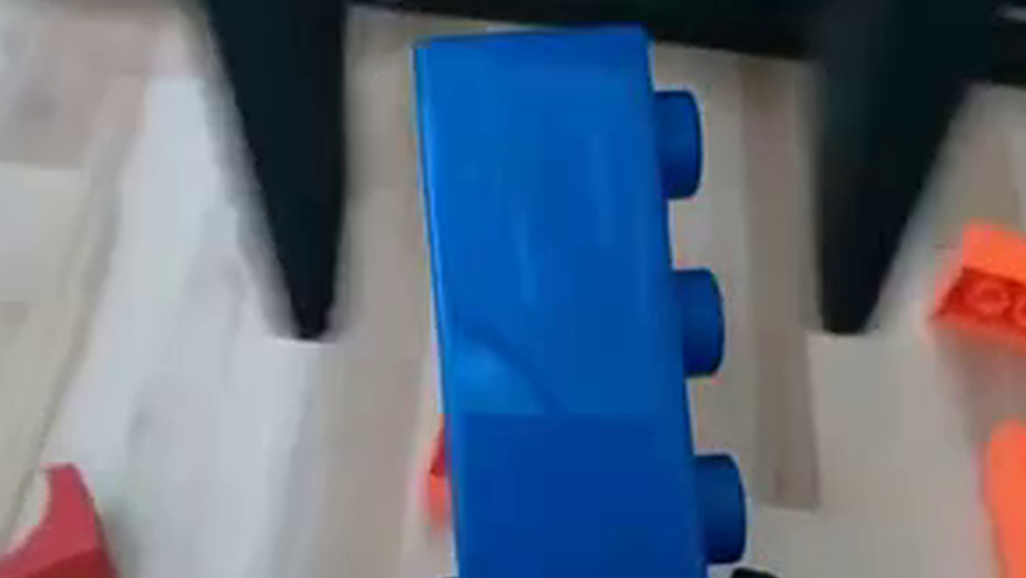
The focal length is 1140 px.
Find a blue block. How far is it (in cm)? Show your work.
Location: (600, 513)
Endpoints: (450, 442), (687, 421)
Size in the image = sqrt((687 - 450)^2 + (442 - 421)^2) = 238 px
Actual size ≈ 1.9 cm
Distance from the camera = focal length * actual size / size in the image = 1140 * 1.9 / 238 = 9.1 cm
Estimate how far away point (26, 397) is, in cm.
35.5
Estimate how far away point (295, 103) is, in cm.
9.3
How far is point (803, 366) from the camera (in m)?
0.387
